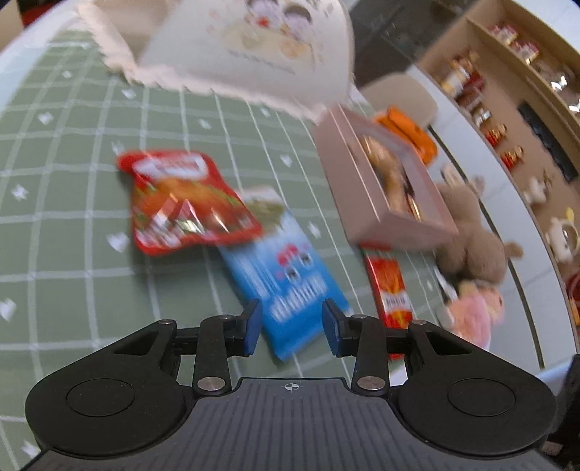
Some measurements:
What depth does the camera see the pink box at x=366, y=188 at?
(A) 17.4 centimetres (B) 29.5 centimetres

(B) 29.5 centimetres

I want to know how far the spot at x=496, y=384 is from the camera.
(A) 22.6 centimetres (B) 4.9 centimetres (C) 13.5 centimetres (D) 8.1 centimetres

(B) 4.9 centimetres

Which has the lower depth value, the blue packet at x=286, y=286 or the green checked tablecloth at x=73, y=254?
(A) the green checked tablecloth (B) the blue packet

(A) the green checked tablecloth

